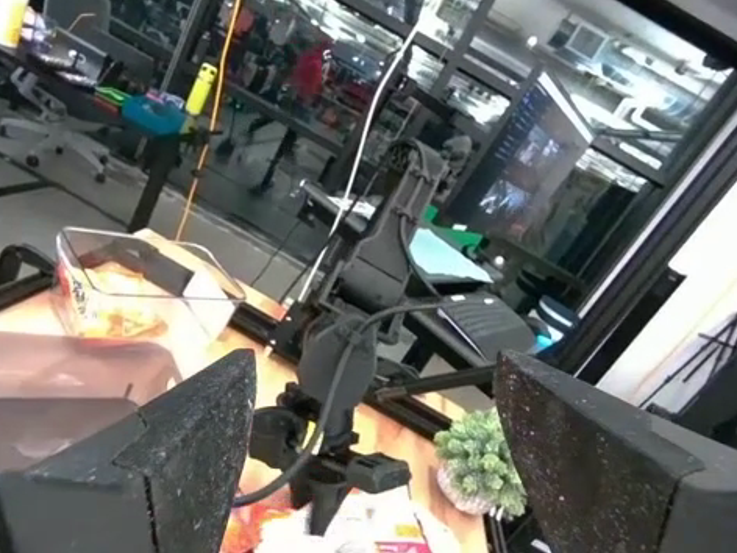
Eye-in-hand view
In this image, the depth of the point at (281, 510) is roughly 0.50 metres.
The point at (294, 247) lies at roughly 3.78 metres from the camera.
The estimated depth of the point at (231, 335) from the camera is 0.82 metres.
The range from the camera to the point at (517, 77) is 3.40 metres.
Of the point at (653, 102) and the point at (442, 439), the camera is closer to the point at (442, 439).
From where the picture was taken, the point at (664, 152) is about 3.42 metres away.
